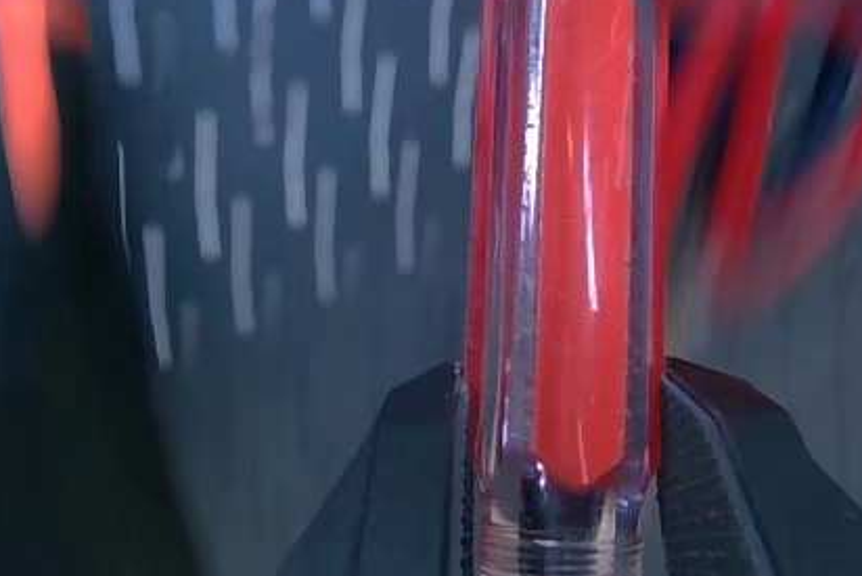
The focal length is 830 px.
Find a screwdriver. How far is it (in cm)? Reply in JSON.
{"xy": [561, 298], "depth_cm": 8.9}
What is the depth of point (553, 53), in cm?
9.4
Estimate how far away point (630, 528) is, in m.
0.088
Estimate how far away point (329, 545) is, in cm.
6.8
